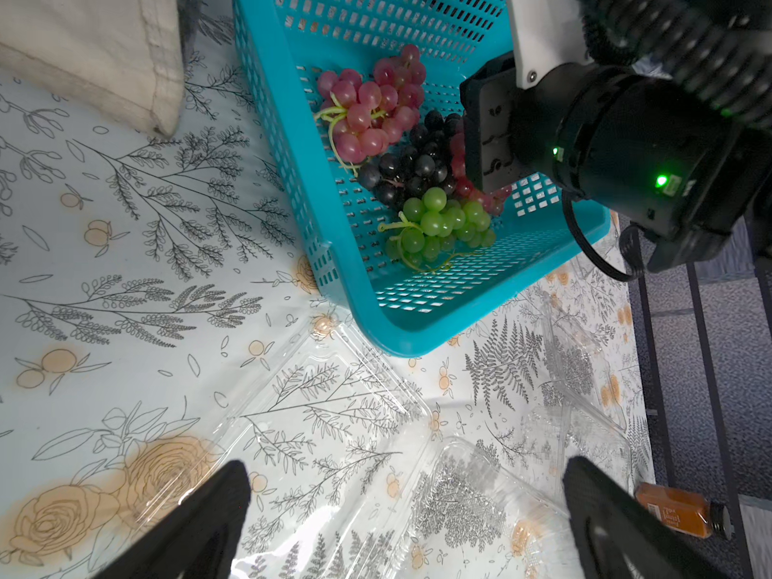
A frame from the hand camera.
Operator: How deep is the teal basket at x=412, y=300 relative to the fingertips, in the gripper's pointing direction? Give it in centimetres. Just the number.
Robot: 12.8
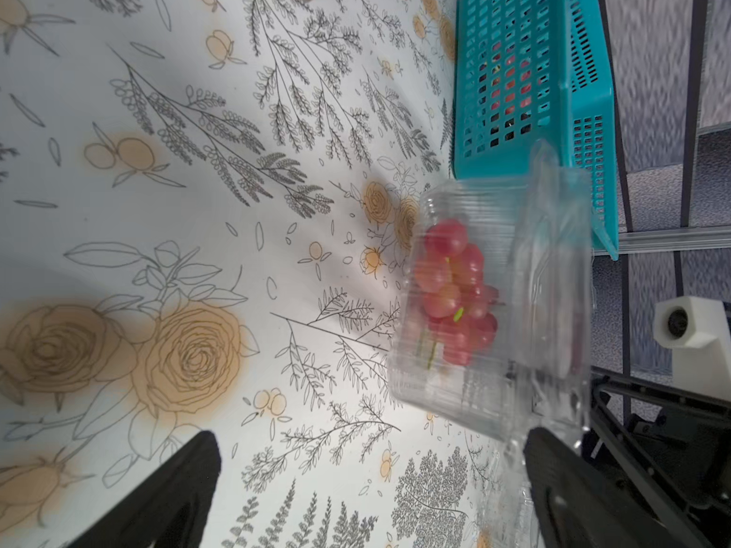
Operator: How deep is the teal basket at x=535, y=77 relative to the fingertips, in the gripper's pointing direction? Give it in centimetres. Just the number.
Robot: 21.5
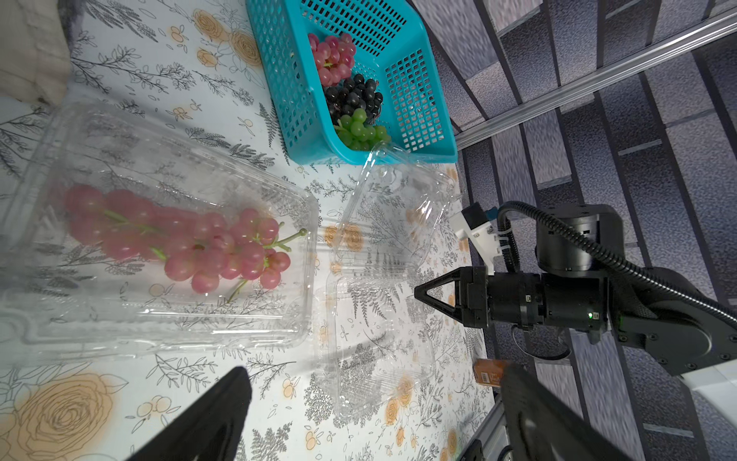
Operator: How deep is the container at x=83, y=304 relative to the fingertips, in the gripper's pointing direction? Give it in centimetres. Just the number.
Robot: 6.8
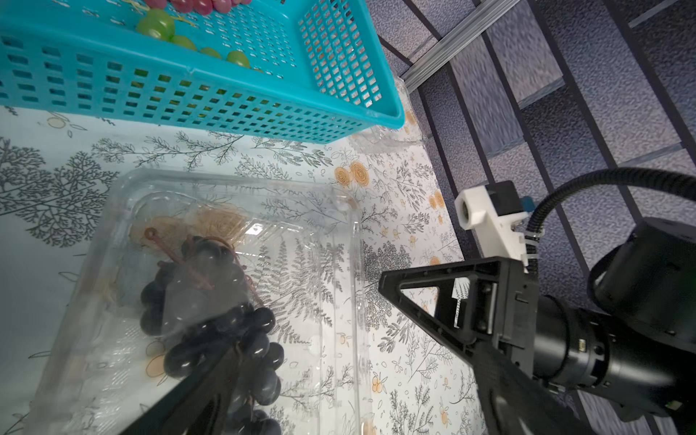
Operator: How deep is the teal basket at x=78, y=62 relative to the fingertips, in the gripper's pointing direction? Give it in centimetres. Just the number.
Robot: 7.8
